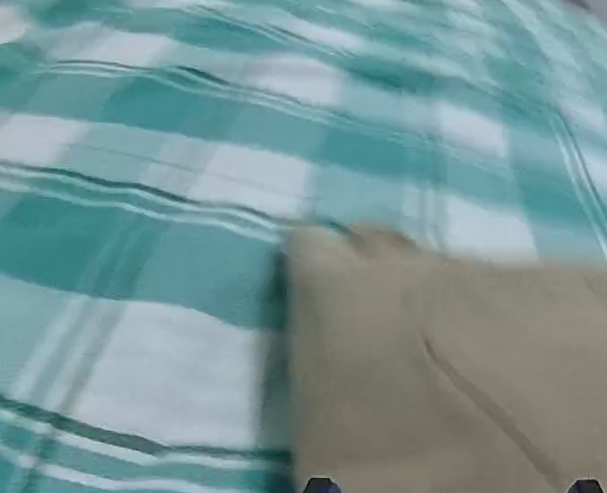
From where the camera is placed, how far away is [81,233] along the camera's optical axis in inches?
11.70

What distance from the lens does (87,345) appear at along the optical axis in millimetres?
232

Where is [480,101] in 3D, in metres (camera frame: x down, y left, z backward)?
(-0.167, -0.188, -0.584)

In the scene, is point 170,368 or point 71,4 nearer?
point 170,368

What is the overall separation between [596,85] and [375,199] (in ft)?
2.13

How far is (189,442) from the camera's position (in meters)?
0.20

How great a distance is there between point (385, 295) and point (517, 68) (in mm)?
637

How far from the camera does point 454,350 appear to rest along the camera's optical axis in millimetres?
206

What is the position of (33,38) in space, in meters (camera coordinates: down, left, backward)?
(-0.214, 0.281, -0.484)

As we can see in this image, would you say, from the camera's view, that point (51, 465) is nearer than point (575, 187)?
Yes

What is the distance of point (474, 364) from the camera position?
0.20 m

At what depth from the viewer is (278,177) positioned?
38.2 cm

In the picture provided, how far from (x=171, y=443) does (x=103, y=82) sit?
0.35 metres

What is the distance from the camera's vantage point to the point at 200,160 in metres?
0.38

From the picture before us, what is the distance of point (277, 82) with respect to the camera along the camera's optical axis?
497 millimetres

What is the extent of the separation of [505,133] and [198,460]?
461 millimetres

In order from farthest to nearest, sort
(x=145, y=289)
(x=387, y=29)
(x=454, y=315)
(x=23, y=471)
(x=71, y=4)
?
1. (x=387, y=29)
2. (x=71, y=4)
3. (x=145, y=289)
4. (x=454, y=315)
5. (x=23, y=471)

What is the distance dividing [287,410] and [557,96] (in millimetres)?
639

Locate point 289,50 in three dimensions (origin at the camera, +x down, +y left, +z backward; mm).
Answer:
(-206, 24, -563)

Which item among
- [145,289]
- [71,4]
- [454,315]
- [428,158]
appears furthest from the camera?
[71,4]

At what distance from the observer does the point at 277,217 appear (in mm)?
348

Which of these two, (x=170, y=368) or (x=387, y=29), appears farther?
(x=387, y=29)

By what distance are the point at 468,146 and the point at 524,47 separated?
1.648 ft
